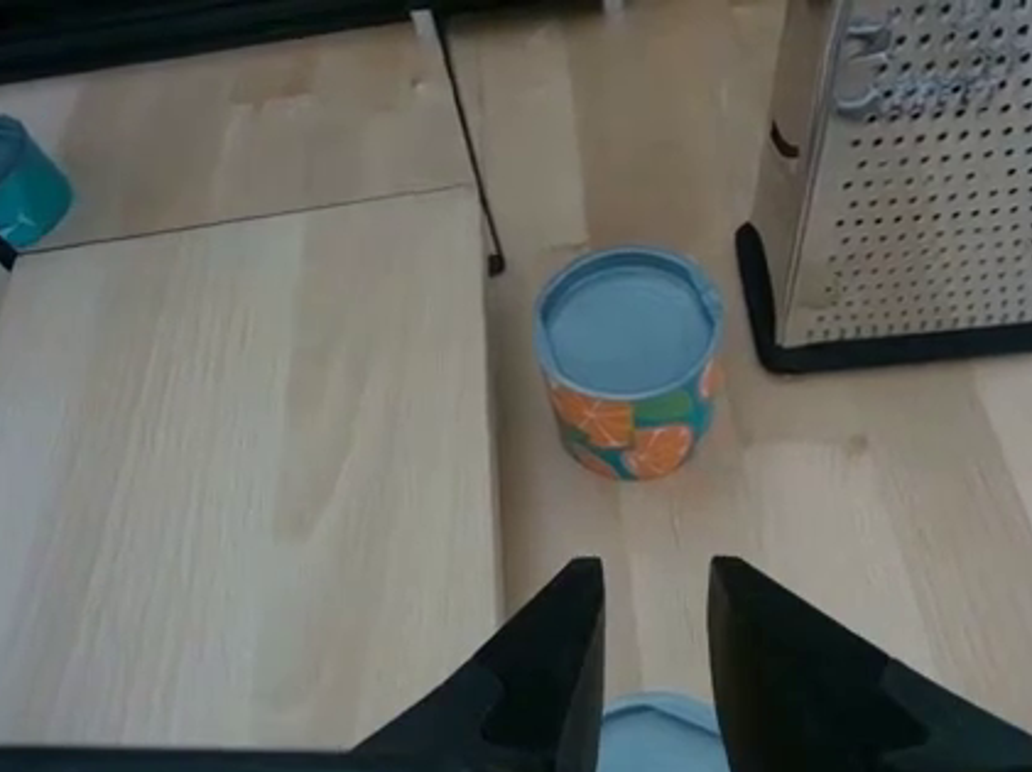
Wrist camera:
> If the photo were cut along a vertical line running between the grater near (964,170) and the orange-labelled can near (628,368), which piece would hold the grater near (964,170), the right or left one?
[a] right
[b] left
[a] right
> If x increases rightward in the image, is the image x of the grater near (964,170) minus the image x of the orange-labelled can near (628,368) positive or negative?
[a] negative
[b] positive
[b] positive
